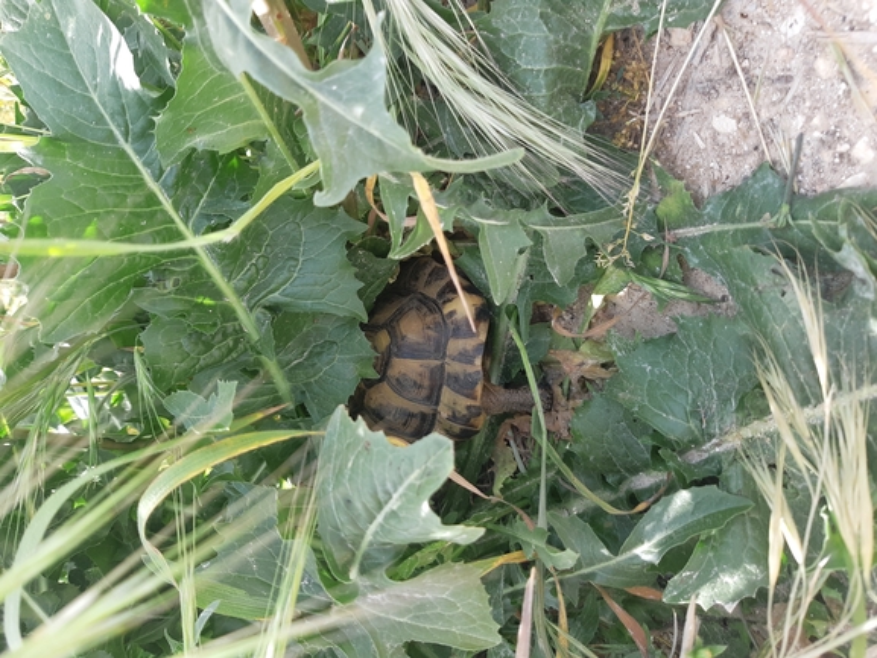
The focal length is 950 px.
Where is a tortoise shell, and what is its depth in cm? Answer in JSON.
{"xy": [426, 356], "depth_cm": 63.5}
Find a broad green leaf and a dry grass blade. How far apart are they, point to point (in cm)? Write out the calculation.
Broad green leaf: at (294, 345), depth ≈ 55.1 cm
Dry grass blade: at (440, 237), depth ≈ 42.6 cm
Gap across the image ≈ 9.9 cm
Depth gap = 55.1 - 42.6 = 12.5 cm
Straight-line distance = √(gap across the image² + depth gap²) = √(9.9² + 12.5²) = 15.9 cm
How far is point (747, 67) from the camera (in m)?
0.490
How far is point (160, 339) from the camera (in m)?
0.514
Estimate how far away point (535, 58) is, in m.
0.499
